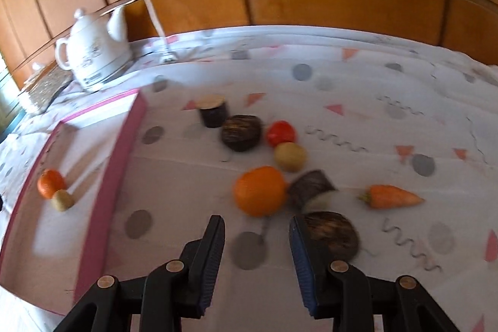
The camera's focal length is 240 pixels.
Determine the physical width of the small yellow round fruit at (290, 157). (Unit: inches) Roughly 1 inch.
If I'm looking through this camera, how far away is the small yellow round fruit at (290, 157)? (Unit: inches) 8 inches.
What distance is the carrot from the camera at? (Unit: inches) It's about 6 inches away.
